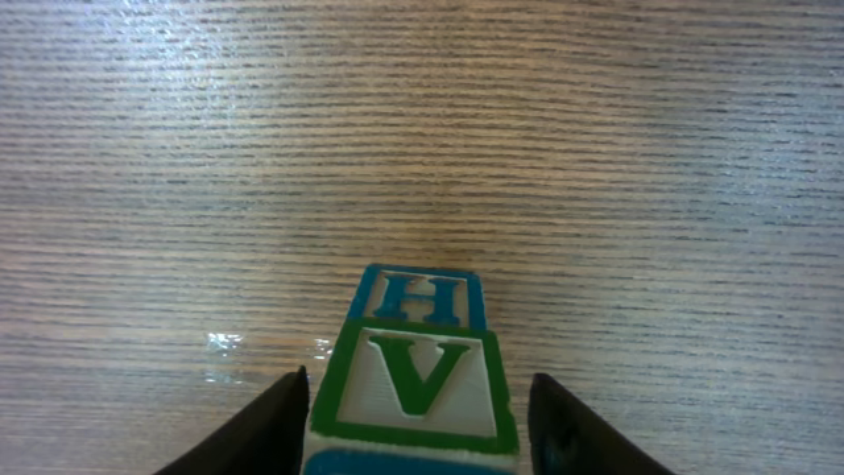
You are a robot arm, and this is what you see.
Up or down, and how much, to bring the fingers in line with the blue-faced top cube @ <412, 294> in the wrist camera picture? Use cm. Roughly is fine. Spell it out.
two centimetres up

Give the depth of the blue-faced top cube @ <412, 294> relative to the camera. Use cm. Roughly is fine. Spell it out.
nine centimetres

